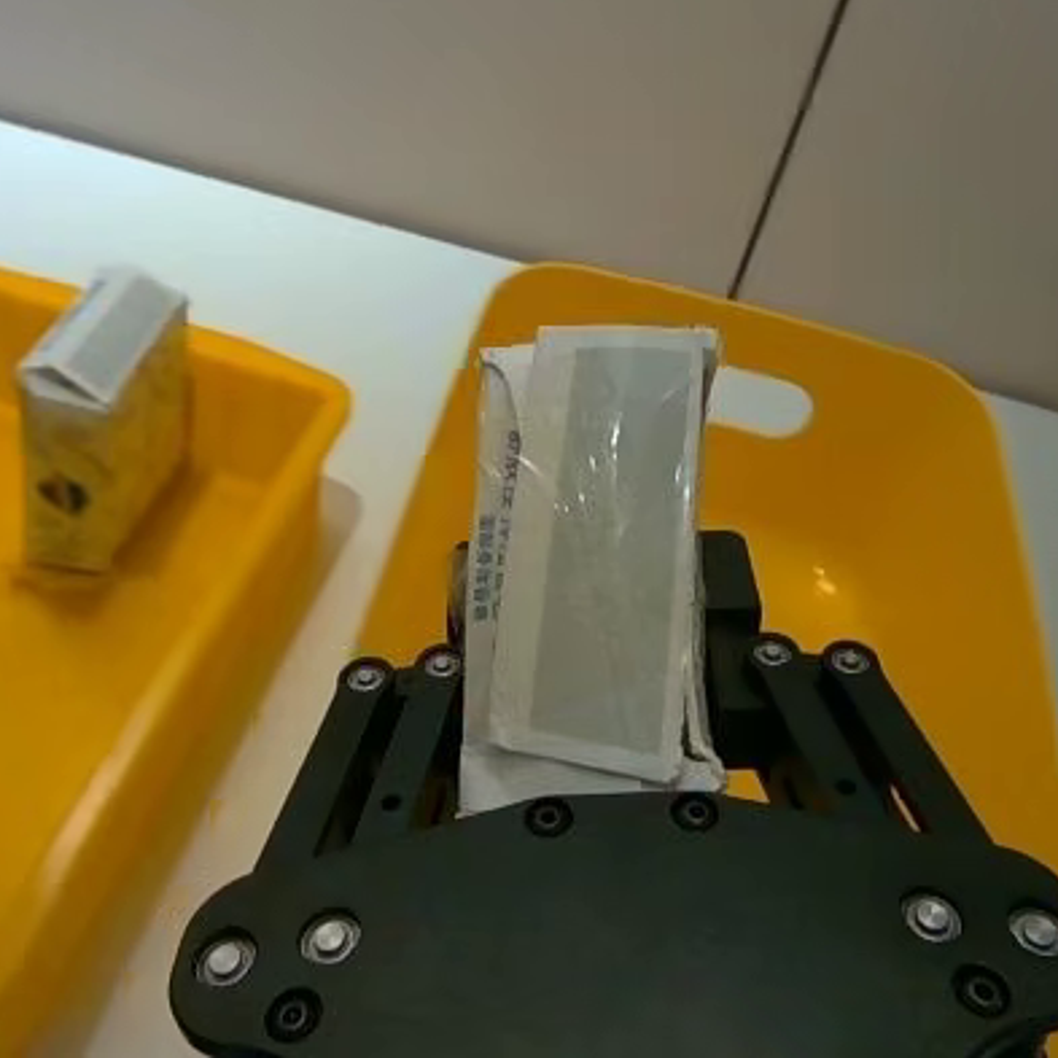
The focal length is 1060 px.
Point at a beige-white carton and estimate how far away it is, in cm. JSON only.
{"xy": [106, 426], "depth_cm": 34.7}
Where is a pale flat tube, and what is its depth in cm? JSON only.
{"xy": [596, 534], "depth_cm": 14.7}
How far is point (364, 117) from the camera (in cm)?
57.6
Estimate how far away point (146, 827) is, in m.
0.345
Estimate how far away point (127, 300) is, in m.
0.366
